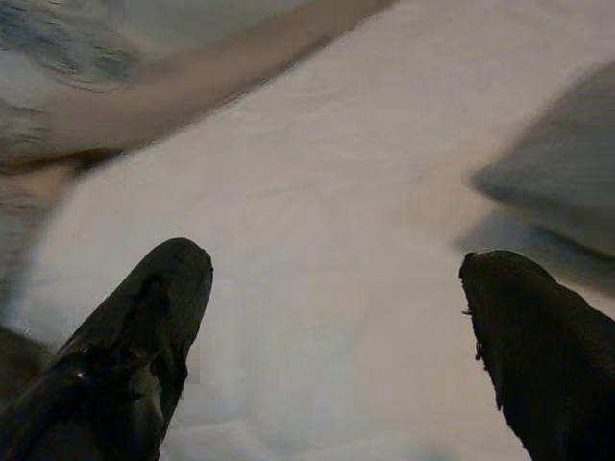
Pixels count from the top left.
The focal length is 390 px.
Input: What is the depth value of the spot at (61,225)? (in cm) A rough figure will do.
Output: About 39 cm from the camera.
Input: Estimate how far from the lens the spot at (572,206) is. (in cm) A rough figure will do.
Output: Approximately 23 cm.
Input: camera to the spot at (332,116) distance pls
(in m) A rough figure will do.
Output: About 0.49 m.
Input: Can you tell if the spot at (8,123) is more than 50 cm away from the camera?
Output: no
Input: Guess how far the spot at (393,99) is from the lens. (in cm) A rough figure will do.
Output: Depth: 51 cm.
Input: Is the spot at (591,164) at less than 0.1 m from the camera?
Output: no
